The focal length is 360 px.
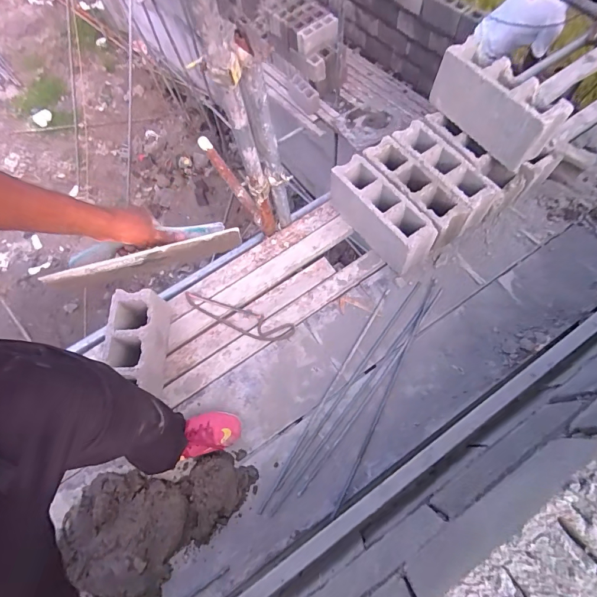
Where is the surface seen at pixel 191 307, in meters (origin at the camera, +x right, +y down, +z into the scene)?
(-0.392, 0.034, 1.320)

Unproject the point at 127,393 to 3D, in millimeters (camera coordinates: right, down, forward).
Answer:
(-324, 180, 683)

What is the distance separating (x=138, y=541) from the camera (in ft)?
3.502

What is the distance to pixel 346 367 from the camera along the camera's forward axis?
1.202 m

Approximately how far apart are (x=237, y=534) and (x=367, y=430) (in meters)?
0.485

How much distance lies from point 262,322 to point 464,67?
1083 mm

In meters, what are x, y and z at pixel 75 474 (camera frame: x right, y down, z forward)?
(-0.712, 0.562, 1.150)

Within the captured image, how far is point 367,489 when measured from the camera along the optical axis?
1.029 meters

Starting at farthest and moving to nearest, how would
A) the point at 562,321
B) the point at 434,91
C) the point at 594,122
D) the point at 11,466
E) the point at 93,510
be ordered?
1. the point at 594,122
2. the point at 434,91
3. the point at 562,321
4. the point at 93,510
5. the point at 11,466

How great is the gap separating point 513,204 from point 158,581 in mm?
1726

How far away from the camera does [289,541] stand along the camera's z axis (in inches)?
40.11

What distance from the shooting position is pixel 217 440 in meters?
1.099

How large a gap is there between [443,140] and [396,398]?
91.8cm

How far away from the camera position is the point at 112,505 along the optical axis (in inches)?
43.37

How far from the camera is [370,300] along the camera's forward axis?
128.7 cm

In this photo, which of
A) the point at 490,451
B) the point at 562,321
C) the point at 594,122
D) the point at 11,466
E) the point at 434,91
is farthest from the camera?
the point at 594,122

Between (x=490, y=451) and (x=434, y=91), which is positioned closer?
(x=490, y=451)

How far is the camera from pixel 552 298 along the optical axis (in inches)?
49.70

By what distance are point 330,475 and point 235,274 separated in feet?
2.518

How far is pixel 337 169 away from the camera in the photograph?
1.278 m

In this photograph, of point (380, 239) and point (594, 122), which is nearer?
point (380, 239)

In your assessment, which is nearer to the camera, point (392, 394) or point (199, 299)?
point (392, 394)

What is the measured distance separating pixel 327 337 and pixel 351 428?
1.006ft
